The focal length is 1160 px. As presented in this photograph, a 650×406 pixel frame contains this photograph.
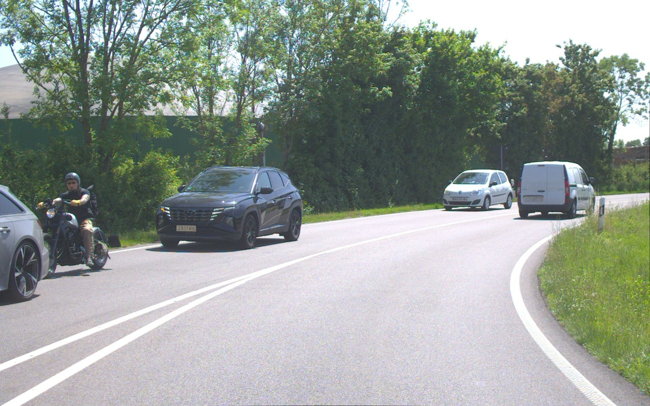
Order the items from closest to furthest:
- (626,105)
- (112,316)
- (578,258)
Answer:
1. (112,316)
2. (578,258)
3. (626,105)

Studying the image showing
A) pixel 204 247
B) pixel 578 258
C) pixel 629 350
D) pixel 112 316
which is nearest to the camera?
pixel 629 350

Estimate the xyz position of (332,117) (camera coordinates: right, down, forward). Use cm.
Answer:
(33, -284, 4065)

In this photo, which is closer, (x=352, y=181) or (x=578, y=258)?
(x=578, y=258)

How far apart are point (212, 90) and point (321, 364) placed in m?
25.8

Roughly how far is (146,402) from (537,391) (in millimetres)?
2731

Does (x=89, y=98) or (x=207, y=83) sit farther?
(x=207, y=83)

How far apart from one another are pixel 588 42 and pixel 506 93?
14.2m

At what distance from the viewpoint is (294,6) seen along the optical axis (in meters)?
39.6

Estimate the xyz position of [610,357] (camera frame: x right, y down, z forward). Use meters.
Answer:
(2.39, 1.31, 9.62)

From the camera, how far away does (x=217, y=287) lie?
595 inches

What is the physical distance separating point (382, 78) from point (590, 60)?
24156mm

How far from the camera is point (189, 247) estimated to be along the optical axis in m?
22.5

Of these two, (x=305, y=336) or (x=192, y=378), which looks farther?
(x=305, y=336)

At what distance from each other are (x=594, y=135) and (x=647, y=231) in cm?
3566

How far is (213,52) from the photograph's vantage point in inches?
1223

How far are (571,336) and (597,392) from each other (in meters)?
2.79

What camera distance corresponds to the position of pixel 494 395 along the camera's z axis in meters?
8.10

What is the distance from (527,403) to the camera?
7855mm

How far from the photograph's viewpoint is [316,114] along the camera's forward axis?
39475mm

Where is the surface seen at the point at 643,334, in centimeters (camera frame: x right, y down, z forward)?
(277, 117, 1001)

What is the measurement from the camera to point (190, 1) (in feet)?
92.1

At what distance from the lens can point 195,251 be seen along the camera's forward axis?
21.7 metres
